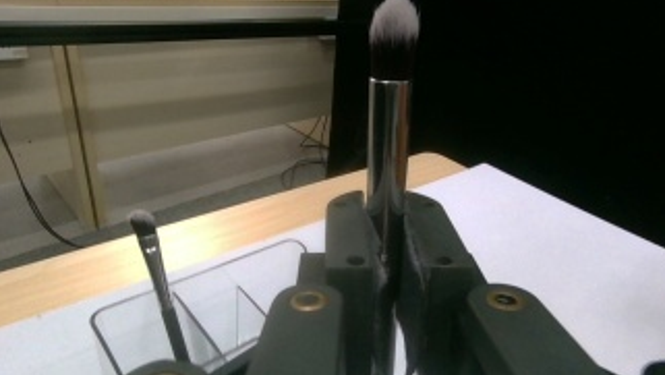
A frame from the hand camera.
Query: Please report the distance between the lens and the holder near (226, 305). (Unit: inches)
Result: Its depth is about 10.9 inches.
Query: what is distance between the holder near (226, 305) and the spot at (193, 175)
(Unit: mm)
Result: I get 1709 millimetres.
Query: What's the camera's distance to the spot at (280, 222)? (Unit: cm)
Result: 53.2 centimetres from the camera.
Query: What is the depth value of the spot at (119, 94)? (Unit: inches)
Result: About 54.3 inches from the camera.
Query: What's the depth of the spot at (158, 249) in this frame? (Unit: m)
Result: Roughly 0.237 metres.
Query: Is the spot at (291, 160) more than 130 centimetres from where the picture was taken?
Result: yes
